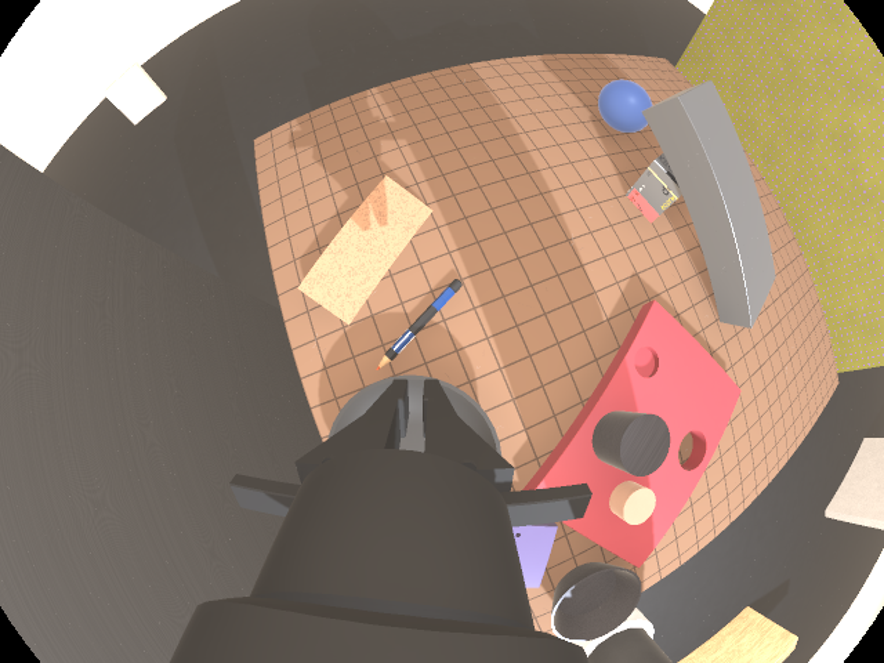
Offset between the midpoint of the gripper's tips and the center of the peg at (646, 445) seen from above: 6 in
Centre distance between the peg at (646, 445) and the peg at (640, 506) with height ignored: 2 in
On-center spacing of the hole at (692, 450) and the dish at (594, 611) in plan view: 6 in
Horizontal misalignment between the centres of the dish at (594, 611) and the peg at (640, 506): 4 in
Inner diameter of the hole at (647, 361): 1 in
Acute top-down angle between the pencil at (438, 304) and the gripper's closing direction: 47 degrees
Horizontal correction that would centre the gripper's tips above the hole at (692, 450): 10 in
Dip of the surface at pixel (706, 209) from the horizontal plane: 90 degrees
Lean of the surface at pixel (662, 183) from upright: 1 degree
